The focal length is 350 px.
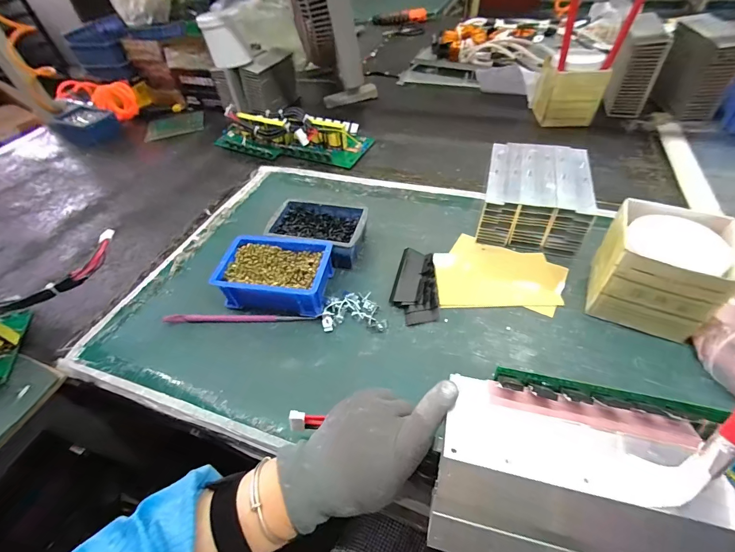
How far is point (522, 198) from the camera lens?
1.585 feet

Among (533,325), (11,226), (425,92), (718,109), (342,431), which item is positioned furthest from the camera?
(425,92)

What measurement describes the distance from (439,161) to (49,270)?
715 millimetres

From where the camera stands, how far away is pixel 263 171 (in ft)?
2.40

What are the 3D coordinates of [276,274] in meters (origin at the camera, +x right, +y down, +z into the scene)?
(-0.126, -0.002, 0.481)

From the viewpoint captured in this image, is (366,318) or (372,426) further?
(366,318)

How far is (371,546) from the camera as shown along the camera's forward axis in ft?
1.43

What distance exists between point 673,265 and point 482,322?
0.20 m

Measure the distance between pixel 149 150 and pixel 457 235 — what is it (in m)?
0.74

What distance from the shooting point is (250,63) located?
0.85m

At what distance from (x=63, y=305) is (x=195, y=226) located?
223 millimetres

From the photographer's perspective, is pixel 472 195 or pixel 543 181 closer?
pixel 543 181

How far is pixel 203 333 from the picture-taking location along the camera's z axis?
1.502 feet

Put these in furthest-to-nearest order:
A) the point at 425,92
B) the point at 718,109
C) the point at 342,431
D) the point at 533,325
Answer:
the point at 425,92 → the point at 718,109 → the point at 533,325 → the point at 342,431

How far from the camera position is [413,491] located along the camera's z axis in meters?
0.29

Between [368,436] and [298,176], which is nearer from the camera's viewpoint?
[368,436]

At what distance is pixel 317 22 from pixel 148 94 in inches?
22.00

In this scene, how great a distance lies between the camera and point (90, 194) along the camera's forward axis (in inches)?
28.12

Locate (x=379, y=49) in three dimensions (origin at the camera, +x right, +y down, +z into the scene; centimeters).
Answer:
(4.3, -79.0, 120.9)

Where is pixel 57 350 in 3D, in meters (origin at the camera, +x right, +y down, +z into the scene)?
(-0.402, 0.097, 0.449)

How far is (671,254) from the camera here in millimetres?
363

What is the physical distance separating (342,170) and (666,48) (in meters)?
0.67

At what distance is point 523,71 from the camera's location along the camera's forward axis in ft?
2.64
